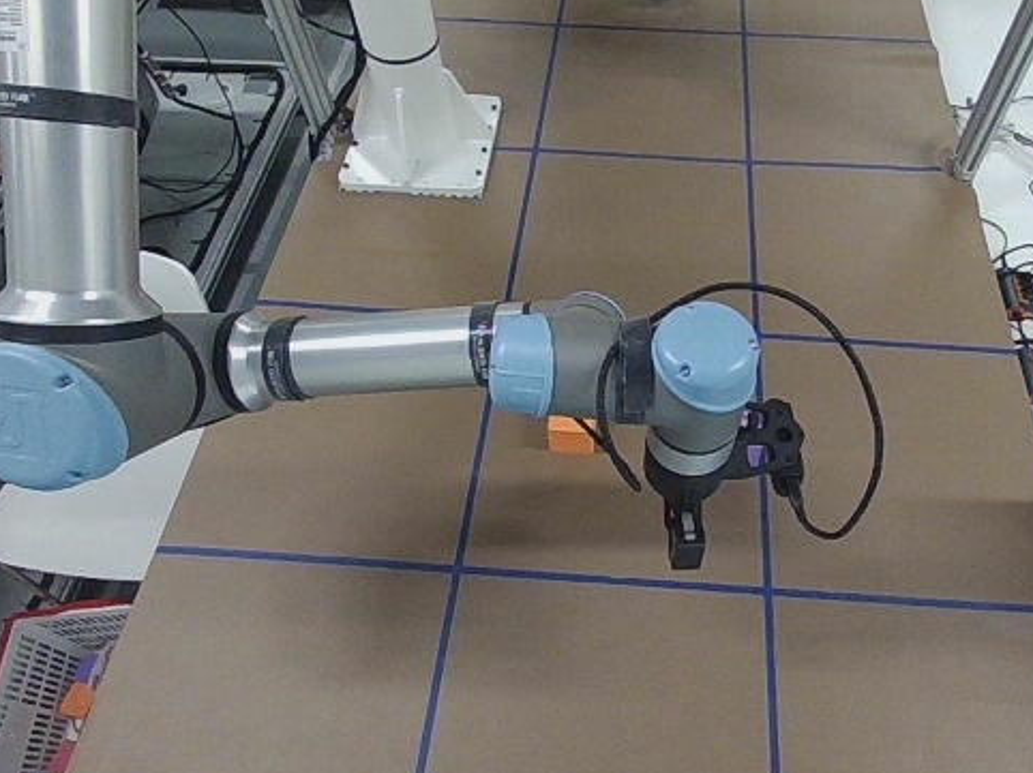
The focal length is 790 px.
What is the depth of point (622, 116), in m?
1.534
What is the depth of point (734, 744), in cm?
90.4
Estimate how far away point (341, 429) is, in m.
1.142
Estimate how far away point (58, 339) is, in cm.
56.2
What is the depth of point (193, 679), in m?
0.942
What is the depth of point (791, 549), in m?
1.035
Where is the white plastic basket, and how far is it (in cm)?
(20, 726), 156.5 cm
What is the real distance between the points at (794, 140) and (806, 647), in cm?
93.6
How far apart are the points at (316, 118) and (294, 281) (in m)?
0.325
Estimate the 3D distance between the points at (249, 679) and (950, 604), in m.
0.860
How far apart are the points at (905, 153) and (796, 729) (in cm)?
103.8
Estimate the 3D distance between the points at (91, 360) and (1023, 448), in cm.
111.4
